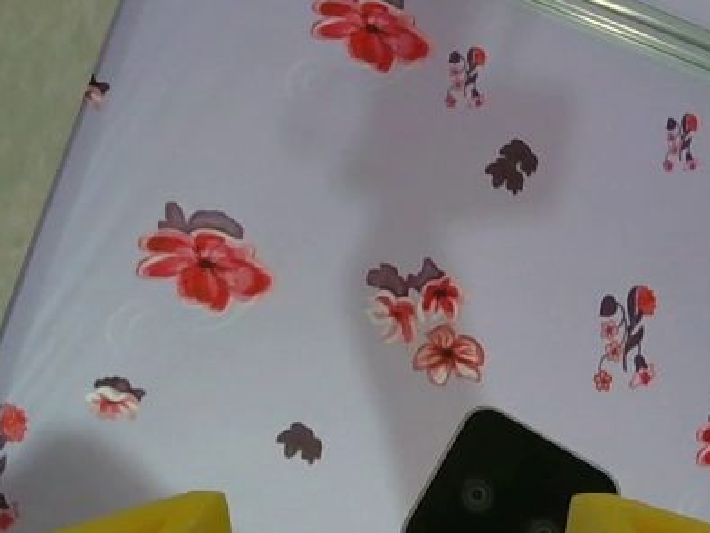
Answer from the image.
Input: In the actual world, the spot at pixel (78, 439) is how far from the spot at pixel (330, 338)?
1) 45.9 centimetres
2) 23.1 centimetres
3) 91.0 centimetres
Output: 2
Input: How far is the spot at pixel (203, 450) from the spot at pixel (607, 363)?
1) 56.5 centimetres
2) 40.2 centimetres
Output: 2
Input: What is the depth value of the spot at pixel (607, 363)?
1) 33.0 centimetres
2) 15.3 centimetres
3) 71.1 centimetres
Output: 3
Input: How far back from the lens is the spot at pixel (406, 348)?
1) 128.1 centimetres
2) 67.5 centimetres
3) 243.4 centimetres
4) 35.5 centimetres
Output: 2
